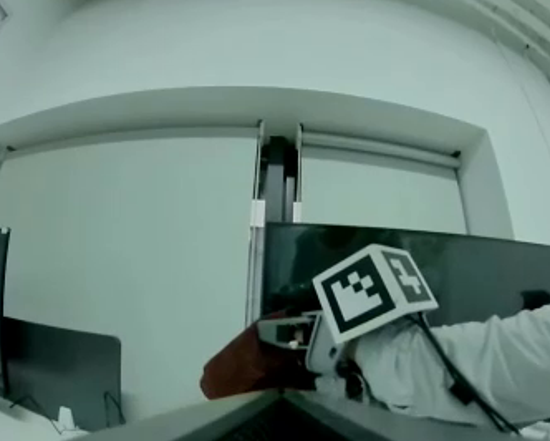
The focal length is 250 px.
Question: Range to the surface at 206,158? Use cm. Roughly is fine. Leave out the unit.
Answer: 87

Question: Locate a monitor with one point.
Answer: 486,267

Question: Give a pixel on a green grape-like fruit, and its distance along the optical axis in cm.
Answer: No green grape-like fruit in view.

